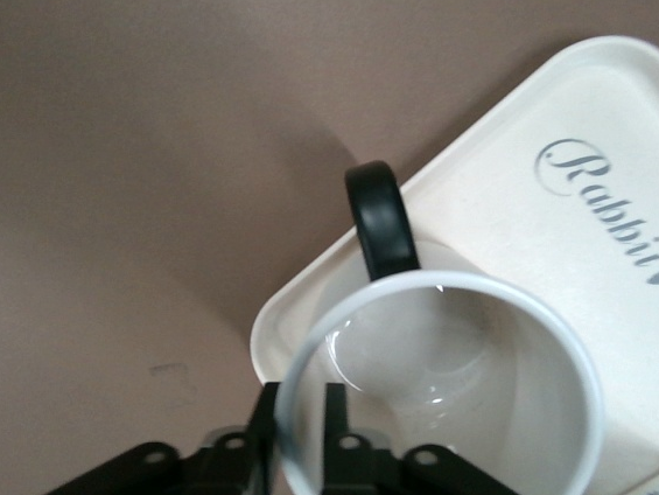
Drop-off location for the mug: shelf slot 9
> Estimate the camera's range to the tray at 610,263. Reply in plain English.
The camera is 0.200 m from the tray at 610,263.
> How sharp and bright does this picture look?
Slightly soft and rather dim
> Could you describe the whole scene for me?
A white mug with a black handle is held by its rim between two black gripper fingers. Beside and beneath it in the view is a white tray with decorative dark lettering, and the surface around them is a plain brownish colour.
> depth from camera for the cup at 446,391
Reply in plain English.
Approximately 0.205 m.
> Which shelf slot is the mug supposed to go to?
The mug is supposed to go to shelf slot 9.
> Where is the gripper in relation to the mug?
The gripper is at the mug's rim, with one finger inside it and the other outside.
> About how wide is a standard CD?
A standard CD is about 12 centimetres across.
